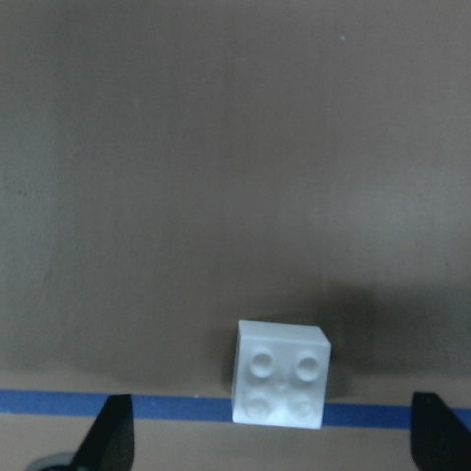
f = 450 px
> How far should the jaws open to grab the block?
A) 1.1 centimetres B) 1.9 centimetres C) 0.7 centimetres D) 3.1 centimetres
D
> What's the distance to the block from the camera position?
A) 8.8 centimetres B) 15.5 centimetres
B
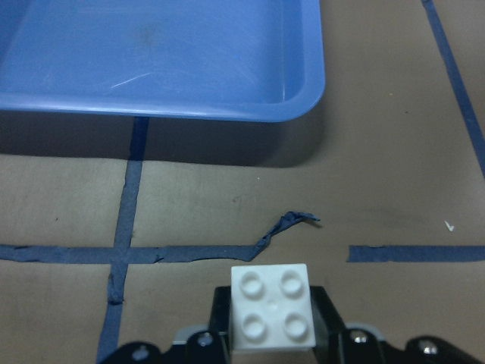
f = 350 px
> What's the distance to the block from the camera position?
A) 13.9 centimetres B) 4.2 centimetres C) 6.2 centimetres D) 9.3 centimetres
A
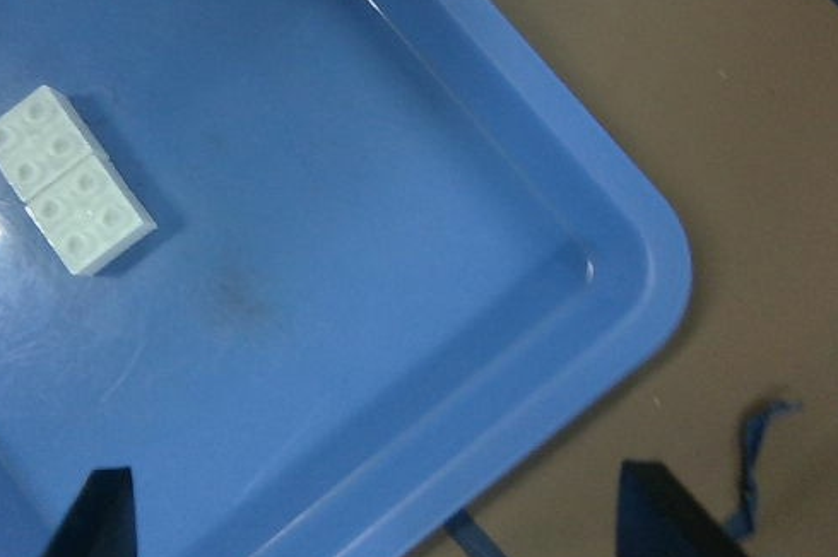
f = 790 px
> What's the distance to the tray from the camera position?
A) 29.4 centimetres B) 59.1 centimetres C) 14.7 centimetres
A
